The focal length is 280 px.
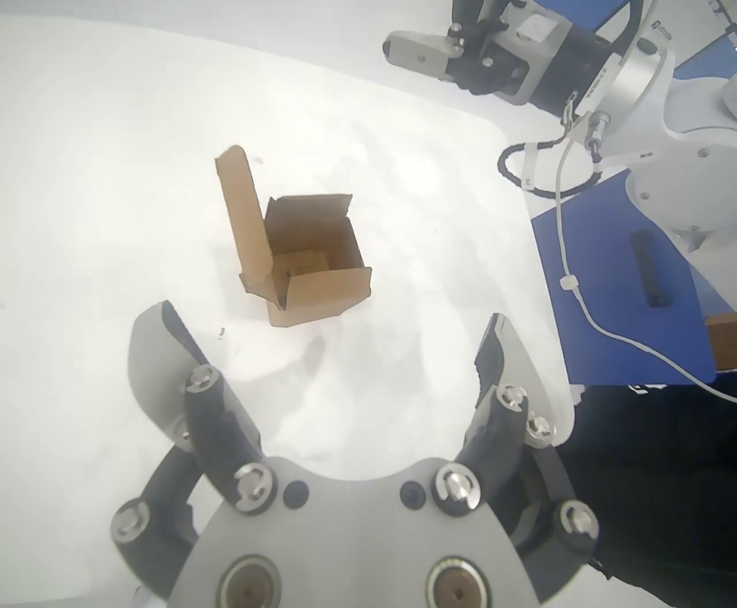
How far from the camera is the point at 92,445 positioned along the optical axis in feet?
0.690

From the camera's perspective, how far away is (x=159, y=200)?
0.273 m

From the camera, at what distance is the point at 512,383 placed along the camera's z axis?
8.9cm

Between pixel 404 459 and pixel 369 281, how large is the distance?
8.49 inches

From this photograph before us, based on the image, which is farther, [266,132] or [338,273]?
[266,132]

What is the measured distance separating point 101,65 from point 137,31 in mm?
72

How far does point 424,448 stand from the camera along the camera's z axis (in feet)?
1.062

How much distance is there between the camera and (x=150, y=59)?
30.0 cm

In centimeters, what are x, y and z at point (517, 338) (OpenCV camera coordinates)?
(6.2, 1.3, 10.5)

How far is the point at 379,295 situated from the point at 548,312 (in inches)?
12.75

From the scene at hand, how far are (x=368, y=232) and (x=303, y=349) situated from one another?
17.4cm

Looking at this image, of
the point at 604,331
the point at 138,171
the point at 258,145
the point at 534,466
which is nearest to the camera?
the point at 534,466

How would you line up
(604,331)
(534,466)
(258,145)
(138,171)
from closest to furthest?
(534,466), (138,171), (258,145), (604,331)

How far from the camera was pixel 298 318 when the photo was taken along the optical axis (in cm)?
26.5

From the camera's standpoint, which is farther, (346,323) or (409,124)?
(409,124)

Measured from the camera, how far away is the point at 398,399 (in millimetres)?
325

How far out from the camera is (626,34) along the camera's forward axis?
0.138m

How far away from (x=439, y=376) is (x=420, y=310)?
88mm

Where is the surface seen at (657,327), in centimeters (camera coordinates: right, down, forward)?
(44.8, 3.6, 38.2)

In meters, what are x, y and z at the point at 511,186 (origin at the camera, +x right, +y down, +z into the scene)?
(0.287, -0.221, 0.507)

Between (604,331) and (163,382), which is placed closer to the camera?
(163,382)

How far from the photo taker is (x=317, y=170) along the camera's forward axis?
13.92 inches

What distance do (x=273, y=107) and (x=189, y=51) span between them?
12.3 cm
